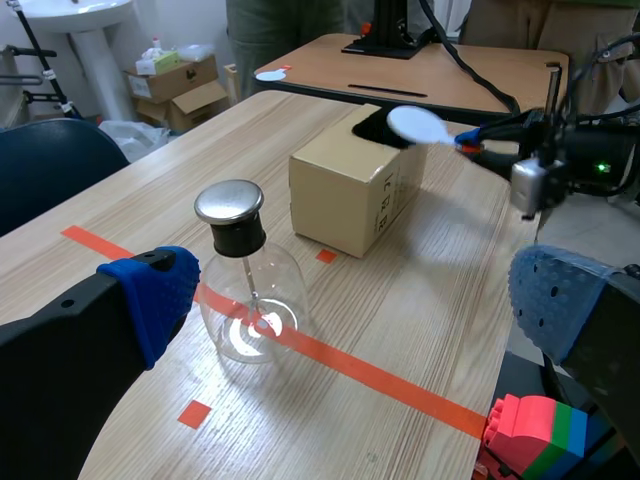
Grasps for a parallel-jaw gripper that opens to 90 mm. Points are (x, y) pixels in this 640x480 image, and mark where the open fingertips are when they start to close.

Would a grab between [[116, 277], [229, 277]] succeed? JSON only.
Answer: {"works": false, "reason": "misses"}

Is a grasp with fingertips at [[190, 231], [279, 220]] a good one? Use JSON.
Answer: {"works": true}

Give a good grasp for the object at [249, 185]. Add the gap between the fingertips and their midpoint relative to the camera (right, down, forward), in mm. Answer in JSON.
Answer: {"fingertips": [[201, 261], [275, 207]], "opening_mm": 76, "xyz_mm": [-61, -11, 294]}

